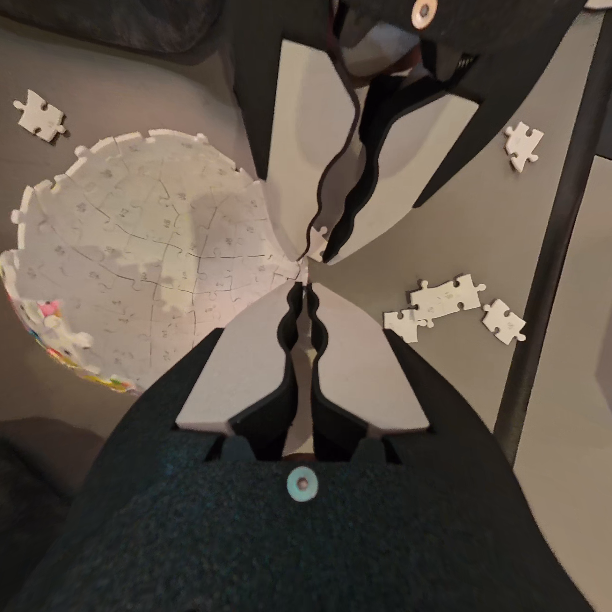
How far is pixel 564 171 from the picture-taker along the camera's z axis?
22.1 cm

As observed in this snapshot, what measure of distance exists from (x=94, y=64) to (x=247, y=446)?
30.7 cm

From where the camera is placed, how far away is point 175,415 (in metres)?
0.065

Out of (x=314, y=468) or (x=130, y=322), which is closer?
(x=314, y=468)

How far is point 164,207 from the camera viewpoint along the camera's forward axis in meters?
0.157

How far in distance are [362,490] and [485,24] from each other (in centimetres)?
11.5

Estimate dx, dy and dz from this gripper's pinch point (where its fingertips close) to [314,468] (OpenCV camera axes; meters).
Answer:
(0.002, 0.043, -0.092)

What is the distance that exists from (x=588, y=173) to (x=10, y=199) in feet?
1.554

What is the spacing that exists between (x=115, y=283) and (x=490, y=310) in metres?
0.272

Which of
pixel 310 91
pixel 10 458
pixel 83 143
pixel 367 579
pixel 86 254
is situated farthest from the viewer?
pixel 83 143

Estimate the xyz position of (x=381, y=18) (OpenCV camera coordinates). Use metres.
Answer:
(0.019, -0.073, 0.065)

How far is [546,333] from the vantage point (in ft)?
0.716

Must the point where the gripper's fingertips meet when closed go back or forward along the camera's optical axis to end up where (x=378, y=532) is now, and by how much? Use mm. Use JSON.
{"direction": "back", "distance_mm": 100}

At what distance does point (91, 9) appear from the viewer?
20.3cm

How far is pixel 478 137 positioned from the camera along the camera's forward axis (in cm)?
9.2

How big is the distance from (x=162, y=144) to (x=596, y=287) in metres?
0.339

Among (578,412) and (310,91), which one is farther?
(578,412)

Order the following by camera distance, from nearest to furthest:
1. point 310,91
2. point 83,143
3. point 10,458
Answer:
point 310,91 < point 10,458 < point 83,143

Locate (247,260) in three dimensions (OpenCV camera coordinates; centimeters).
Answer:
(-4.3, -3.3, 18.7)

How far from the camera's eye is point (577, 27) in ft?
0.732

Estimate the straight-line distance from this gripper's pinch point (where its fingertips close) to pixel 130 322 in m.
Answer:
0.104

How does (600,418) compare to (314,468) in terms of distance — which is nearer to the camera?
(314,468)

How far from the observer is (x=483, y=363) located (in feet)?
0.706

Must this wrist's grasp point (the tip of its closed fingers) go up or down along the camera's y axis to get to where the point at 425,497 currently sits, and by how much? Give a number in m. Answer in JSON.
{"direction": "down", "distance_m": 0.046}

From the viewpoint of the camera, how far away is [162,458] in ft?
0.184

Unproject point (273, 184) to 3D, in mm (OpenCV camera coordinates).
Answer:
(-13, -48, 102)

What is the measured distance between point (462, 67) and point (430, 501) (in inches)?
4.60
